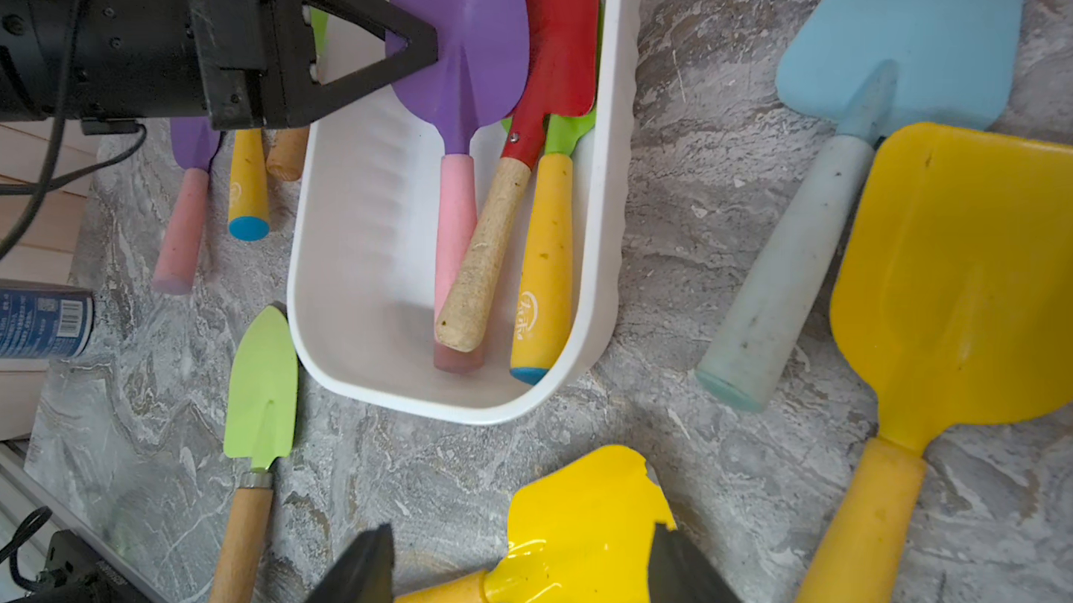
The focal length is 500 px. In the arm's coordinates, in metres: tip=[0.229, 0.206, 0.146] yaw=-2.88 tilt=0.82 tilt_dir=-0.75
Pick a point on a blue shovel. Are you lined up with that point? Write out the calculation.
Blue shovel: pixel (913, 0)
Spot straight below the gripper: (688, 463)
Gap right in the picture ≈ 0.095 m
Gap up in the picture ≈ 0.164 m
Picture right, in the arm's axes = (cos(yaw), sin(yaw)) = (cos(-2.88), sin(-2.88)) = (-0.966, -0.259)
Picture up, in the arm's axes = (-sin(yaw), cos(yaw)) = (0.259, -0.966)
Move = gap right · picture right + gap up · picture up = 0.095 · (-0.966, -0.259) + 0.164 · (0.259, -0.966) = (-0.049, -0.183) m
Target = tip + move = (0.229, 0.206) + (-0.049, -0.183) = (0.180, 0.023) m
Distance to move = √((-0.049)² + (-0.183)²) = 0.189 m
Lined up (within 0.02 m)? 0.189 ≥ 0.02, so no
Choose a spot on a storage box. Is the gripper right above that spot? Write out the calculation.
Storage box: pixel (365, 234)
Spot straight below the gripper: (688, 463)
Gap right in the picture ≈ -0.166 m
Gap up in the picture ≈ 0.107 m
Picture right, in the arm's axes = (cos(yaw), sin(yaw)) = (cos(-2.88), sin(-2.88)) = (-0.966, -0.259)
Picture up, in the arm's axes = (-sin(yaw), cos(yaw)) = (0.259, -0.966)
Move = gap right · picture right + gap up · picture up = -0.166 · (-0.966, -0.259) + 0.107 · (0.259, -0.966) = (0.188, -0.060) m
Target = tip + move = (0.229, 0.206) + (0.188, -0.060) = (0.417, 0.146) m
Distance to move = √(0.188² + (-0.060)²) = 0.197 m
Lined up (within 0.02 m)? 0.197 ≥ 0.02, so no
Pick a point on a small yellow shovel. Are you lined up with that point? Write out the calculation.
Small yellow shovel: pixel (581, 558)
Spot straight below the gripper: (688, 463)
Gap right in the picture ≈ -0.047 m
Gap up in the picture ≈ -0.040 m
Picture right, in the arm's axes = (cos(yaw), sin(yaw)) = (cos(-2.88), sin(-2.88)) = (-0.966, -0.259)
Picture up, in the arm's axes = (-sin(yaw), cos(yaw)) = (0.259, -0.966)
Move = gap right · picture right + gap up · picture up = -0.047 · (-0.966, -0.259) + (-0.040) · (0.259, -0.966) = (0.035, 0.051) m
Target = tip + move = (0.229, 0.206) + (0.035, 0.051) = (0.264, 0.257) m
Distance to move = √(0.035² + 0.051²) = 0.062 m
Lined up (within 0.02 m)? 0.062 ≥ 0.02, so no
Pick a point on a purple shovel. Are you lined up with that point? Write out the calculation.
Purple shovel: pixel (466, 0)
Spot straight below the gripper: (688, 463)
Gap right in the picture ≈ -0.083 m
Gap up in the picture ≈ 0.201 m
Picture right, in the arm's axes = (cos(yaw), sin(yaw)) = (cos(-2.88), sin(-2.88)) = (-0.966, -0.259)
Picture up, in the arm's axes = (-sin(yaw), cos(yaw)) = (0.259, -0.966)
Move = gap right · picture right + gap up · picture up = -0.083 · (-0.966, -0.259) + 0.201 · (0.259, -0.966) = (0.132, -0.173) m
Target = tip + move = (0.229, 0.206) + (0.132, -0.173) = (0.361, 0.033) m
Distance to move = √(0.132² + (-0.173)²) = 0.218 m
Lined up (within 0.02 m)? 0.218 ≥ 0.02, so no
